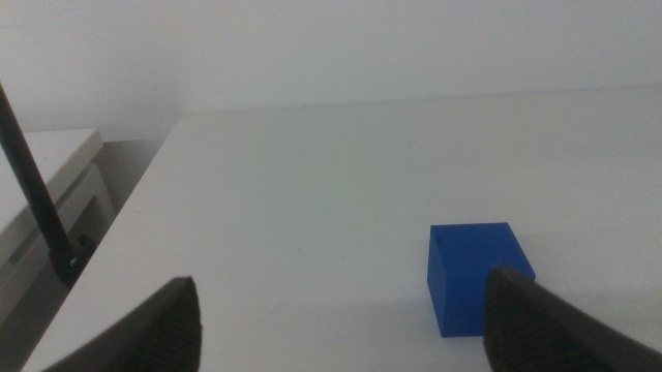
<question>If a laser pointer's dot moved from the dark rod located at x=31, y=185 to the blue cube located at x=474, y=247 on a screen displaying this picture, would it travel right or left?
A) right
B) left</question>
<answer>A)</answer>
<question>Suppose someone exchanges the positions of the blue cube located at x=474, y=247 and the dark rod located at x=31, y=185; where would the dark rod located at x=31, y=185 sit relative to the blue cube located at x=474, y=247 in the photo, right or left?
A) right
B) left</question>
<answer>A)</answer>
<question>Which is nearer to bumping into the top border of the picture: the dark rod located at x=31, y=185 or the blue cube located at x=474, y=247?
A) the dark rod
B) the blue cube</question>
<answer>A)</answer>
